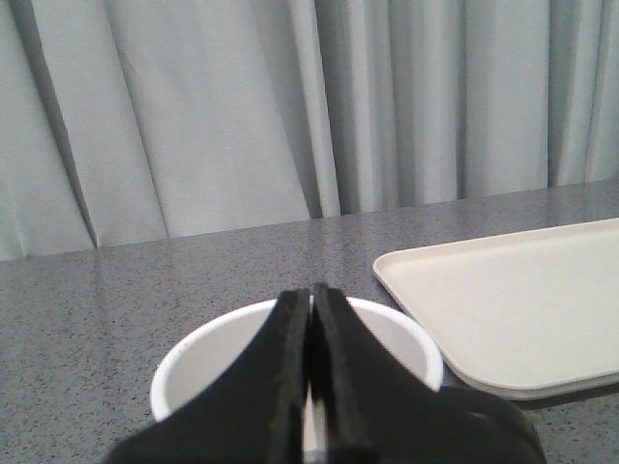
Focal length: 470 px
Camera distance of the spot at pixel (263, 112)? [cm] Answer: 60.0cm
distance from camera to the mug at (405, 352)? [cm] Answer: 20.5cm
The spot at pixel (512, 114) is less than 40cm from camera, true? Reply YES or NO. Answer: NO
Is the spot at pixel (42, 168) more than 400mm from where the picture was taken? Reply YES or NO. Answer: YES
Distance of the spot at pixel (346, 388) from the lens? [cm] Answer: 7.3cm
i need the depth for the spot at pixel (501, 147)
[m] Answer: 0.686m
